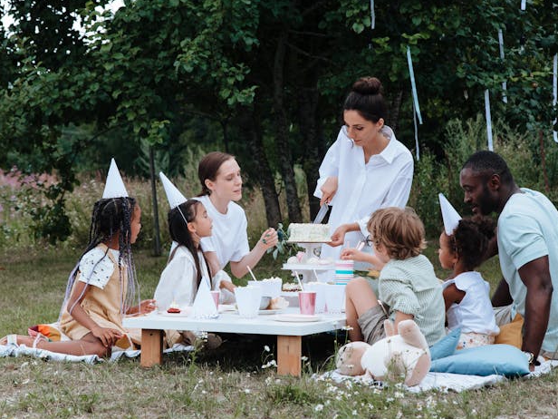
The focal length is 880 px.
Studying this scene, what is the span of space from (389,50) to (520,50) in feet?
6.34

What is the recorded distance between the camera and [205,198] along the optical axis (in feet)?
19.5

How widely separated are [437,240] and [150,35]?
667 centimetres

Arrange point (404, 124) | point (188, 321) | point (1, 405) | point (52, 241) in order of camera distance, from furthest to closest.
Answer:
point (404, 124) > point (52, 241) > point (188, 321) > point (1, 405)

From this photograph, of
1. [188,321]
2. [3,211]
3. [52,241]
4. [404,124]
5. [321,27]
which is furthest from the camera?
[404,124]

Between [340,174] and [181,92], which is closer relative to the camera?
[340,174]

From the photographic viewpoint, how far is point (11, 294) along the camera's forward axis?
9.18m

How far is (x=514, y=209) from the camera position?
489cm

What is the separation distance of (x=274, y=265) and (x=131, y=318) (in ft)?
21.6

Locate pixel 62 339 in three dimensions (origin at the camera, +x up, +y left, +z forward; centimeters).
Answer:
(-79, 132, 532)

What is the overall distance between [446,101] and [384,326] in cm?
774

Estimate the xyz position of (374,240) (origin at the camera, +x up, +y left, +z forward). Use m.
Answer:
(-0.17, -0.52, 4.79)

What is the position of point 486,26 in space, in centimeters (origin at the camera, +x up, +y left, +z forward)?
(208, -237, 1007)

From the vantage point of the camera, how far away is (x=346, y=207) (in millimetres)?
5866

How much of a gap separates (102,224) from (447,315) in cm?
213

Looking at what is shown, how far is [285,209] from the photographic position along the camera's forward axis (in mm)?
14097

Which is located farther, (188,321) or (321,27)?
(321,27)

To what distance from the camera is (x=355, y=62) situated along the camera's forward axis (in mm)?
9876

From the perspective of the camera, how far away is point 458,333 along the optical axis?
4.73m

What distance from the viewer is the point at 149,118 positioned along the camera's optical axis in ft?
31.2

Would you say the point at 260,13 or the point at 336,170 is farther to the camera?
the point at 260,13

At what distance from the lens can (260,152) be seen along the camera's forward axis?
1171 cm

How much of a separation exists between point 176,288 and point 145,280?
15.2ft
